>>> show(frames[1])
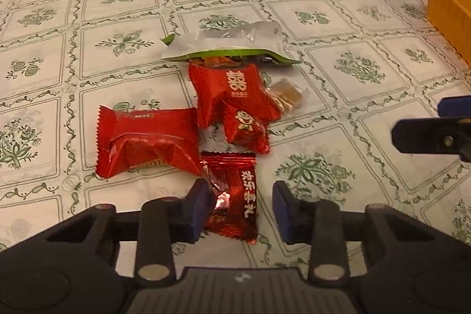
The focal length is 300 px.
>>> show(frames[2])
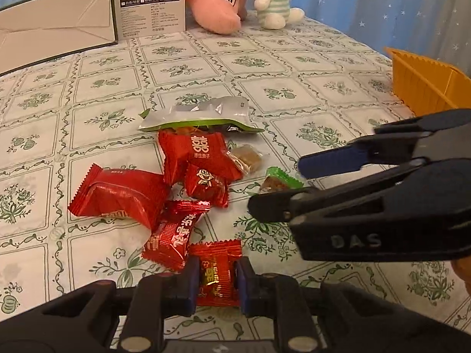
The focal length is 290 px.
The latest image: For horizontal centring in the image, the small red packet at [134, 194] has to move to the right.
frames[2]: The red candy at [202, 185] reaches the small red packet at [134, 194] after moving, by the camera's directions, 4.3 centimeters left, 0.6 centimeters down and 1.7 centimeters back.
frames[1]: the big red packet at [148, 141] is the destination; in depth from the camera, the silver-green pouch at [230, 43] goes closer
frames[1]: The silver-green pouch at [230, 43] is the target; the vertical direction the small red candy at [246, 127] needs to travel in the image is up.
